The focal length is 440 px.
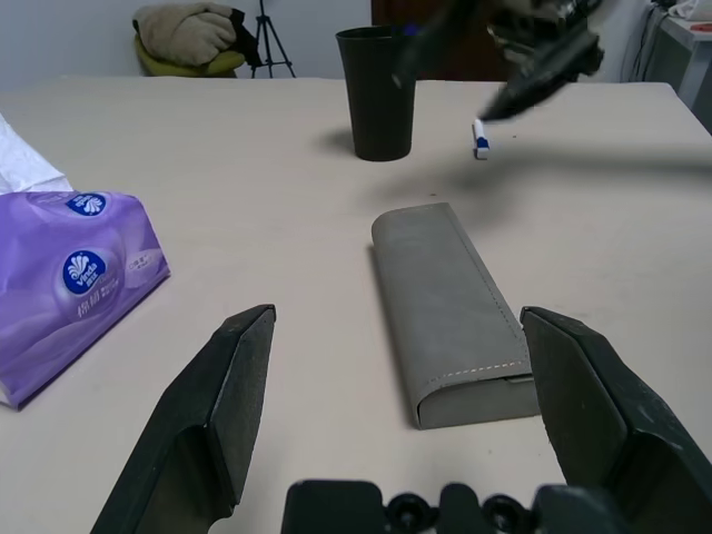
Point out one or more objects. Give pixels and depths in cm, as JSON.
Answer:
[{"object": "black cup", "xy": [379, 79], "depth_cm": 39.2}]

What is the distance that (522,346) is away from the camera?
188 millimetres

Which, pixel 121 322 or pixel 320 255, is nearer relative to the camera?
pixel 121 322

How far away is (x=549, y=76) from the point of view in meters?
0.252

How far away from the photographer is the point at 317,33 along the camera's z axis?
2.199 m

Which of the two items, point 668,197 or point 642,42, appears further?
point 642,42

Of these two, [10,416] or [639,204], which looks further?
[639,204]

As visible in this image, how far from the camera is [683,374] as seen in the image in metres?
0.203

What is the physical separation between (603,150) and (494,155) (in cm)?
10.5

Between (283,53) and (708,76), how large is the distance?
5.777ft

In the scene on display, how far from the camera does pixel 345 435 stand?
19.1 cm

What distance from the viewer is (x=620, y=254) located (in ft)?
0.934

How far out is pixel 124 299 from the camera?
0.856ft

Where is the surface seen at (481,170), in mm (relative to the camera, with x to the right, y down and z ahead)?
(116, -91, 407)

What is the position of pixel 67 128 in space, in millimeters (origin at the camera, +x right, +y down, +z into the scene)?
(-417, -202, 624)

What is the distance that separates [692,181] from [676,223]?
8.0 centimetres

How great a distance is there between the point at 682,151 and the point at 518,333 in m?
0.348

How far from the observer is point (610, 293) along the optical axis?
0.254m
